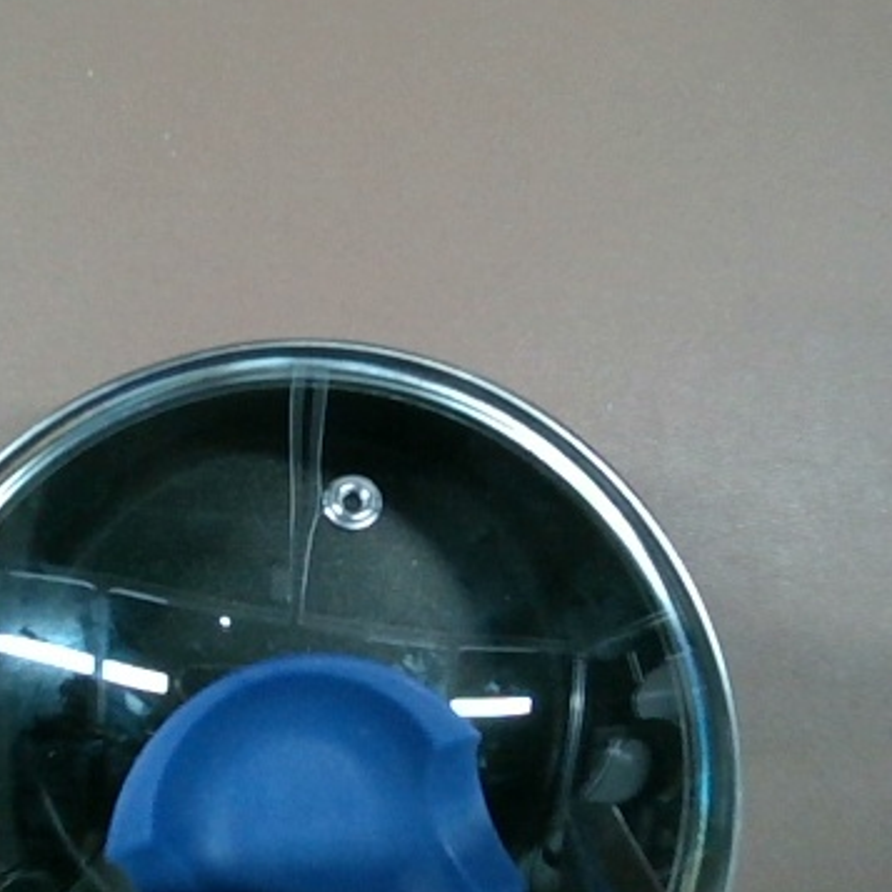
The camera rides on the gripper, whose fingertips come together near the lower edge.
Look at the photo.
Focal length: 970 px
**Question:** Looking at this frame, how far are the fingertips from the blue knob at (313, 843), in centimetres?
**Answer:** Close to 3.4 cm.

